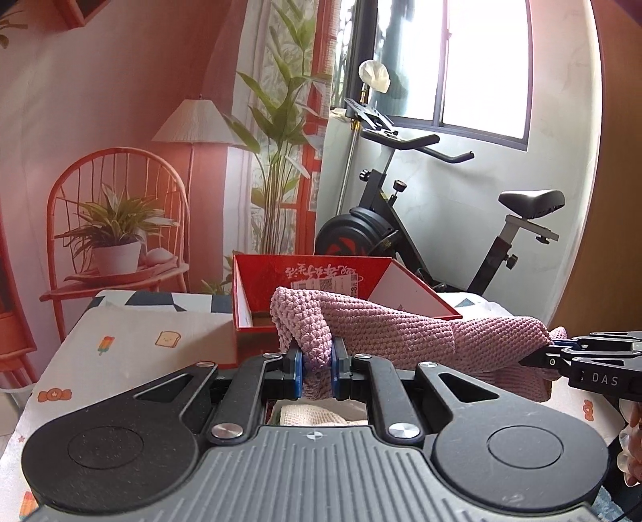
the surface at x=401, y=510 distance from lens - 1.4in
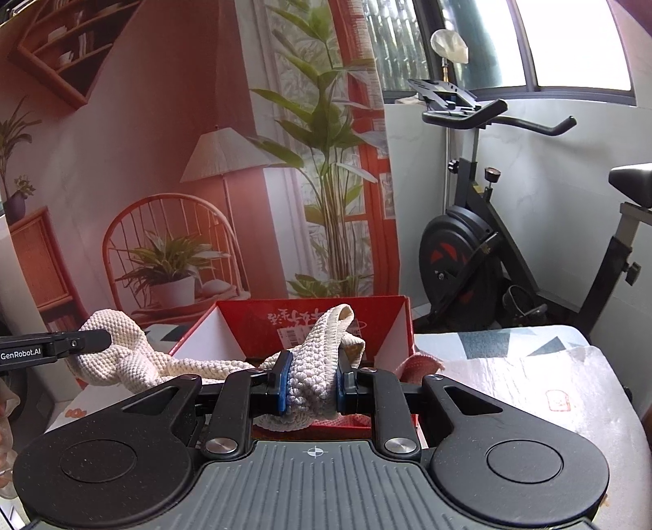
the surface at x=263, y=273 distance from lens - 35.6in
